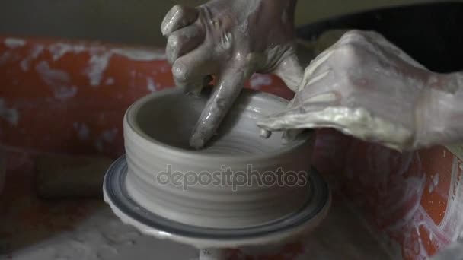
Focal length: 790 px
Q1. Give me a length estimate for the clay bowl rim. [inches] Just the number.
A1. 8.0

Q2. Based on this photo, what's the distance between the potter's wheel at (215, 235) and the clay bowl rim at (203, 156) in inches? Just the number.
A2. 3.3

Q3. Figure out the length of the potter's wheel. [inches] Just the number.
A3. 8.7

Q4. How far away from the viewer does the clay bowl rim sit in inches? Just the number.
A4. 32.2

